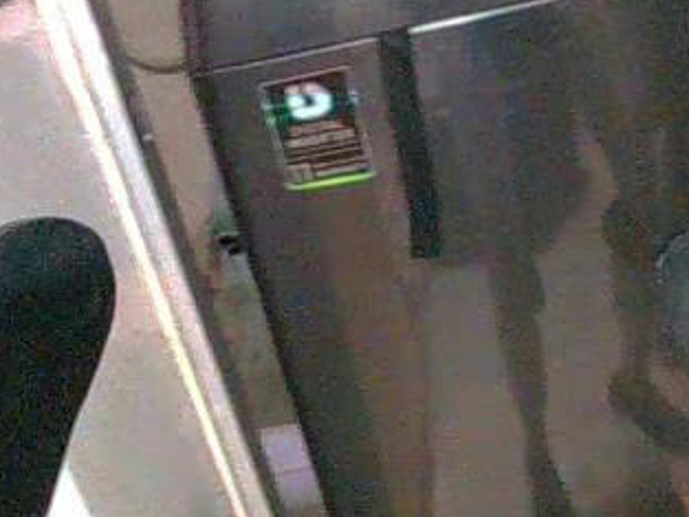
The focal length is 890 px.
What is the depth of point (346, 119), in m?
0.425
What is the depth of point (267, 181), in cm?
44.3
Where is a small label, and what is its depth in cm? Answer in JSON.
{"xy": [311, 111], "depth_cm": 42.5}
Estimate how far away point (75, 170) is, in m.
0.363
